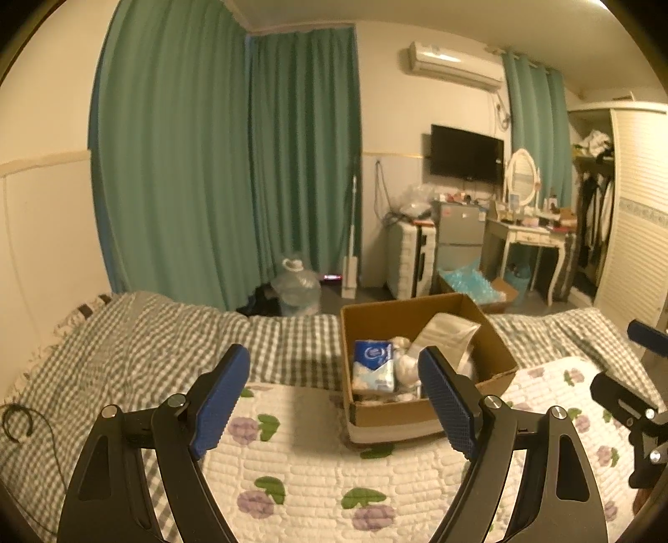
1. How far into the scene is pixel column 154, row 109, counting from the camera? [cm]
72.1 cm
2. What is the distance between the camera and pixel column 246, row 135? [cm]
176.7 cm
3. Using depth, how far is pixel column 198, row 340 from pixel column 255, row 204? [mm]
1754 mm
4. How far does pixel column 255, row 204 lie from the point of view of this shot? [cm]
202.2 cm
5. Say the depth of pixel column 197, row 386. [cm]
8.1 cm
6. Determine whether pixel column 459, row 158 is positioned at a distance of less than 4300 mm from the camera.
yes
